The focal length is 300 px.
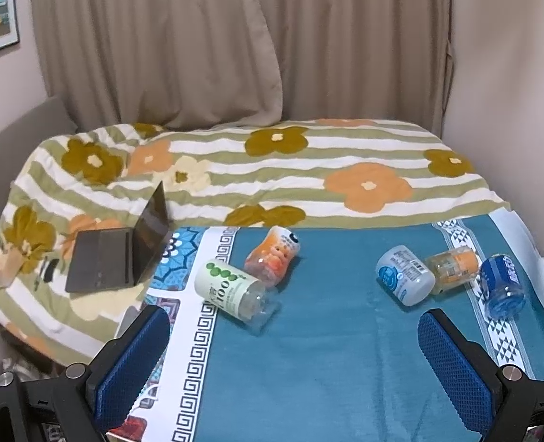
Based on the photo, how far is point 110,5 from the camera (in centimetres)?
100.0

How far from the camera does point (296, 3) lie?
111.2 cm

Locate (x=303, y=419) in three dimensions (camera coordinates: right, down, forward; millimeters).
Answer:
(32, 229, 284)

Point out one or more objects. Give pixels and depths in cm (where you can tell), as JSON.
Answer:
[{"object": "pale blue cup", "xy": [404, 274], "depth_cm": 36.8}, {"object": "green-and-white cup", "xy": [232, 292], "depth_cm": 37.3}, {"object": "clear orange cup", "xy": [453, 266]}, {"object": "teal tablecloth", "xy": [325, 362], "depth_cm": 34.1}, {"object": "open laptop", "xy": [125, 247], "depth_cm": 83.9}, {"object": "orange cartoon cup", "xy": [272, 256], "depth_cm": 41.9}]

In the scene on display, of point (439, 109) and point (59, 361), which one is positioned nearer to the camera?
point (59, 361)

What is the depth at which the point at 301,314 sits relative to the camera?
0.402 meters

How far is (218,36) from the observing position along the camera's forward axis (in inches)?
45.46

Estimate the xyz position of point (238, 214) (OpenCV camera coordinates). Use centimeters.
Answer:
(-10.1, -1.9, 89.2)

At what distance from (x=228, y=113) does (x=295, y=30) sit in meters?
0.540

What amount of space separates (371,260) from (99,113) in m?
1.597

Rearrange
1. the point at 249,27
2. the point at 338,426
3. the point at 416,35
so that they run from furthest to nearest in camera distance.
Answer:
1. the point at 416,35
2. the point at 249,27
3. the point at 338,426

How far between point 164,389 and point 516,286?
1.664 ft

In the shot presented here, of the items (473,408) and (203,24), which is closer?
(473,408)

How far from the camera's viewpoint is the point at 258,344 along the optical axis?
0.371 m

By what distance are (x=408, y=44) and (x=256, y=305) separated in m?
1.490

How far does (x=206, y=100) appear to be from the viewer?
4.601 feet

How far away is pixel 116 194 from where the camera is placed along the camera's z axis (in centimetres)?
103.3

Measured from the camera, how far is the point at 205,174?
3.601ft
